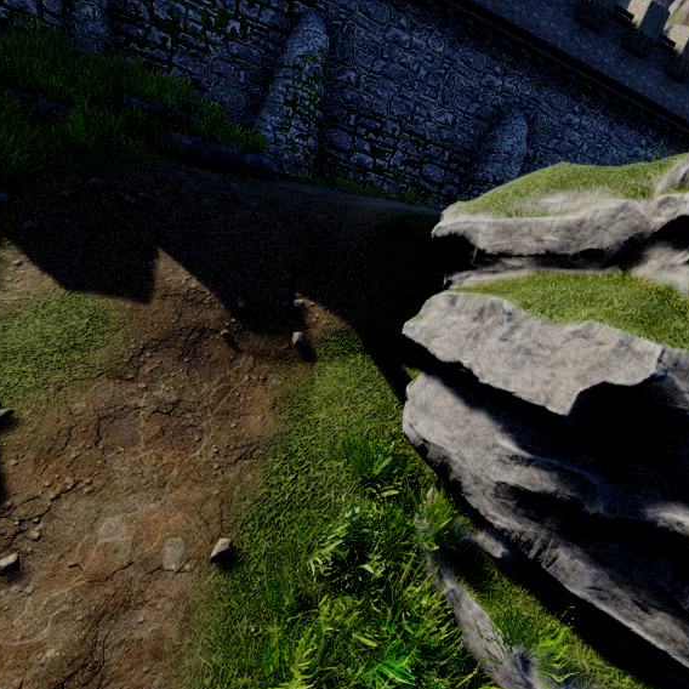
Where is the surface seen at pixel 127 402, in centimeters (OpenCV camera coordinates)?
(-312, 82, 556)

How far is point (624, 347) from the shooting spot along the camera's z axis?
3.01m

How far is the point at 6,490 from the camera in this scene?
4.21 meters

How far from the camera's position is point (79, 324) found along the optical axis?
6070 mm

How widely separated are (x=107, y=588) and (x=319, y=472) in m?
2.91

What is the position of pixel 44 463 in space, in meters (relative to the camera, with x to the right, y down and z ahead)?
(-3.52, 1.39, 4.54)

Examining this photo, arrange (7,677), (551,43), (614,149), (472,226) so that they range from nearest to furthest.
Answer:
(7,677) < (472,226) < (551,43) < (614,149)

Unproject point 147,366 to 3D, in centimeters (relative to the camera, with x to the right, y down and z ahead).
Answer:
(-311, 34, 607)

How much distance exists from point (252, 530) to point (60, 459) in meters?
2.48

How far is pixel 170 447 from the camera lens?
5338mm

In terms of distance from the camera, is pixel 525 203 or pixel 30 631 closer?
pixel 30 631

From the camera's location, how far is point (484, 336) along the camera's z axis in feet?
13.1

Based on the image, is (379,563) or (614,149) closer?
(379,563)

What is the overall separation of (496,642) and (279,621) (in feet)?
7.43

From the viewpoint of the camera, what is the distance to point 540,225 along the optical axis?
14.2 feet

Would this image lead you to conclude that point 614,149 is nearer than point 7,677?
No

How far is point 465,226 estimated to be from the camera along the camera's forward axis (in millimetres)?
4921

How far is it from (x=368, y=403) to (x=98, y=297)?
16.4 feet

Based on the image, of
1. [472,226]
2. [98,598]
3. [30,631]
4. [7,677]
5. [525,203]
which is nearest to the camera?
[7,677]

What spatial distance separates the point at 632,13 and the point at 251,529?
26416 millimetres

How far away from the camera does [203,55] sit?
14.6 m

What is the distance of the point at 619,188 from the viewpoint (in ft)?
13.1

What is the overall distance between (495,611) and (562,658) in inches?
28.6
